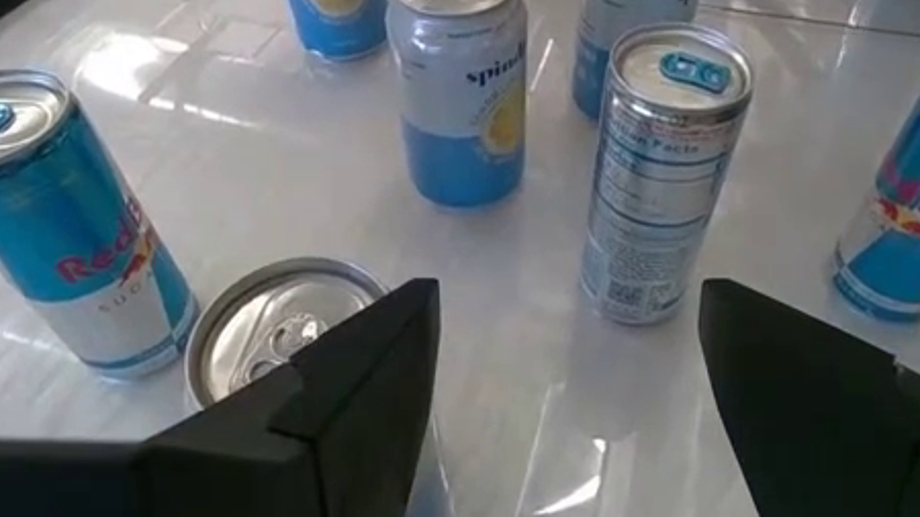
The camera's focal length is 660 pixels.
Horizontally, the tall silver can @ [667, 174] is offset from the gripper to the right.
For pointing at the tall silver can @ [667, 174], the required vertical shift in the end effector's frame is down.
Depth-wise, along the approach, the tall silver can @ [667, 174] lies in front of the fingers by 138 mm.
